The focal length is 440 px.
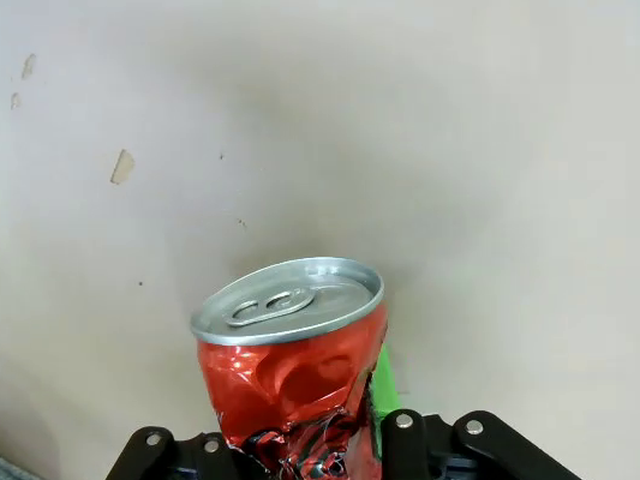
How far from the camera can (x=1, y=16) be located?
0.123 metres

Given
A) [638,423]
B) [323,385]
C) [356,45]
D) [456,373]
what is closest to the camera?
[323,385]

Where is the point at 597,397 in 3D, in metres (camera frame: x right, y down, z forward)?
(0.150, 0.083, 0.191)

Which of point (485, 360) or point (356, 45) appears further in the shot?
point (485, 360)

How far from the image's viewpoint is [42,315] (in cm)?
15.2

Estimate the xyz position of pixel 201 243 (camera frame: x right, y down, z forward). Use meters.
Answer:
(-0.043, 0.001, 0.153)

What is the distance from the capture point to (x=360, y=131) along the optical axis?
14.9cm

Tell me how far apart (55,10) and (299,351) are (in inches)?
5.91

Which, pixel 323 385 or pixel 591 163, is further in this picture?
pixel 591 163

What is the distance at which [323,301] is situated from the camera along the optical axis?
0.417ft

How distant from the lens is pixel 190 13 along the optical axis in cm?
13.4

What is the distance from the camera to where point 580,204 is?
0.164 metres

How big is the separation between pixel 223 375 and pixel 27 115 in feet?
0.400

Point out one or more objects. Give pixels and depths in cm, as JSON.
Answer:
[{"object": "red can", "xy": [295, 389], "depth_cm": 10.8}]

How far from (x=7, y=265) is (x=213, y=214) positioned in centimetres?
9.2

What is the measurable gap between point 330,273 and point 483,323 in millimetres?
76

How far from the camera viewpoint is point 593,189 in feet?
0.536

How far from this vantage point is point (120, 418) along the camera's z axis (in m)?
0.166
